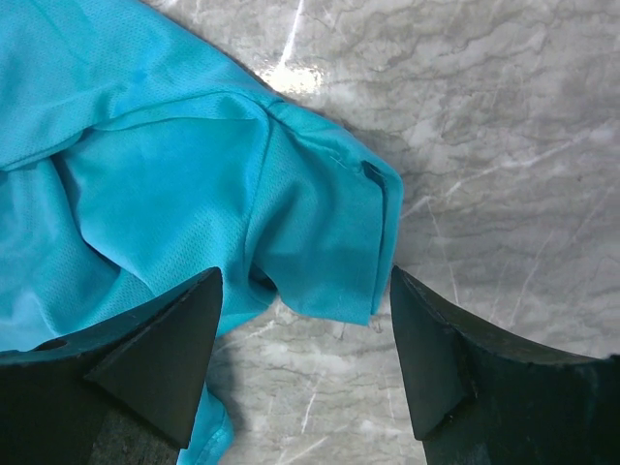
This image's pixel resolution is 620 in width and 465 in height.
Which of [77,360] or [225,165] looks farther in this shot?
[225,165]

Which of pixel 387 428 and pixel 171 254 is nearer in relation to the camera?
pixel 171 254

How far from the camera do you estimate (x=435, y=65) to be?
0.158 meters

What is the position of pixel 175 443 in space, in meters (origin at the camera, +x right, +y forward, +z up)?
(-0.038, 0.102, -0.057)

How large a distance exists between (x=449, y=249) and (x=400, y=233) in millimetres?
24

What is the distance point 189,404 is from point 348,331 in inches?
4.16

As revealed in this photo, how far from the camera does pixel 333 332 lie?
8.05 inches

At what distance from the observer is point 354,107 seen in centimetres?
17.0

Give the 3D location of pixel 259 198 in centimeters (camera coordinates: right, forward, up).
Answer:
(-2.4, 16.0, 1.3)

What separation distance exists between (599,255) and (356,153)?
0.120 m

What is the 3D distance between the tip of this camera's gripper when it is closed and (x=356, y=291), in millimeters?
33

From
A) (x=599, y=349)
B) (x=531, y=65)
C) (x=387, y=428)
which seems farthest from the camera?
(x=387, y=428)

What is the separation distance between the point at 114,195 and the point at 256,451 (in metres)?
0.178

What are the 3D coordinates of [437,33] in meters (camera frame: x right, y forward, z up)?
(0.049, 0.155, 0.081)

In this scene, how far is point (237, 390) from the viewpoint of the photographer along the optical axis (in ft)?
0.752

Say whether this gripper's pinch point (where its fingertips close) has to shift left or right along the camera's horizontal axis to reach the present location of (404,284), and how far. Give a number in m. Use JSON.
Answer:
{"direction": "right", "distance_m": 0.033}

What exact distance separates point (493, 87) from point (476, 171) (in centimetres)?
3.5

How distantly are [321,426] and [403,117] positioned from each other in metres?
0.179

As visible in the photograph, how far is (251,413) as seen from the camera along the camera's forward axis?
9.14 inches

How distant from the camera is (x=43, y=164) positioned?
0.636ft

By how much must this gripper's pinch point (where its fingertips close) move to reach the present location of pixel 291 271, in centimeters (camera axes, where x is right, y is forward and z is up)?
(-0.6, 2.0, 0.0)

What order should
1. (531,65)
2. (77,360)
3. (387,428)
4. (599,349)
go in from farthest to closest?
(387,428) → (599,349) → (531,65) → (77,360)

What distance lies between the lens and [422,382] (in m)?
0.099

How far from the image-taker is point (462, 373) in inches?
2.83

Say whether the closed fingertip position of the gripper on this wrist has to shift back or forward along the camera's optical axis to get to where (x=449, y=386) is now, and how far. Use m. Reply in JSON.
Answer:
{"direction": "back", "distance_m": 0.070}

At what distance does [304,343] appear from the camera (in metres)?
0.210
